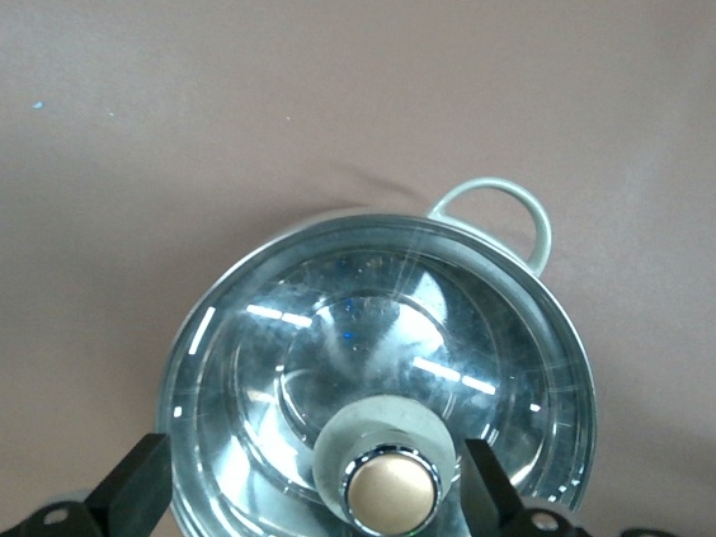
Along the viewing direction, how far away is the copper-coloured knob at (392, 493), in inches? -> Roughly 8.2 inches
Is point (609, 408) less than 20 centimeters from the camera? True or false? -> False
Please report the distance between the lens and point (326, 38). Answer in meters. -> Roughly 0.373 meters
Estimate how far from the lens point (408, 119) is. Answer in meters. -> Roughly 0.383 meters
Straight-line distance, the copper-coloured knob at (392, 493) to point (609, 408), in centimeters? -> Roughly 28.8 centimeters
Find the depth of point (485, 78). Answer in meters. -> Roughly 0.383 meters
